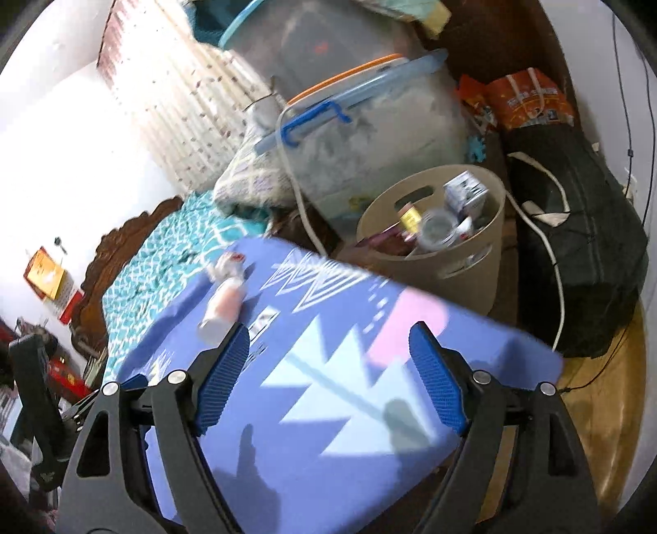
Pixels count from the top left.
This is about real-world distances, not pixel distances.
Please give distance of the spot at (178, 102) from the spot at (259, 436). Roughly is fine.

Approx. 79 in.

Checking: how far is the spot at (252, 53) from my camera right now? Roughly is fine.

Approx. 16 in.

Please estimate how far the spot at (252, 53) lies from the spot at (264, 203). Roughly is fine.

Approx. 16 in.

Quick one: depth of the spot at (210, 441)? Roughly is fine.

Approx. 7 in.

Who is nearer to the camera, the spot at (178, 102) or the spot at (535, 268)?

The spot at (535, 268).

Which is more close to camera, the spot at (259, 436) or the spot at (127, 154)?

The spot at (259, 436).

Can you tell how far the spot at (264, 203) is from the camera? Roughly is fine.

Approx. 26 in.

